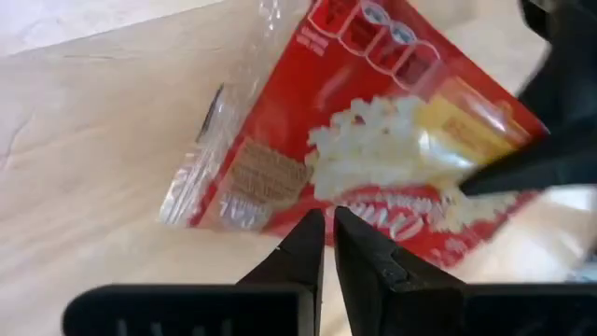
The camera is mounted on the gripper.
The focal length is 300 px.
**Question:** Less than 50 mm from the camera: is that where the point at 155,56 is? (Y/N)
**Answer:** N

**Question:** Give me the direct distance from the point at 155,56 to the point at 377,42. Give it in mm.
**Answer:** 80

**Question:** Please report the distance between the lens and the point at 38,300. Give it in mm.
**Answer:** 106

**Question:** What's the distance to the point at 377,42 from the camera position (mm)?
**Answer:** 95

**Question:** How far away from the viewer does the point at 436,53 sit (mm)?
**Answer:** 97

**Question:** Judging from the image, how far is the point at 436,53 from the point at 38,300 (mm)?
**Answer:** 161

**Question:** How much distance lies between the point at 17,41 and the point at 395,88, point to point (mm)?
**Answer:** 120

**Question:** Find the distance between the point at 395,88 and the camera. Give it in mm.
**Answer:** 101

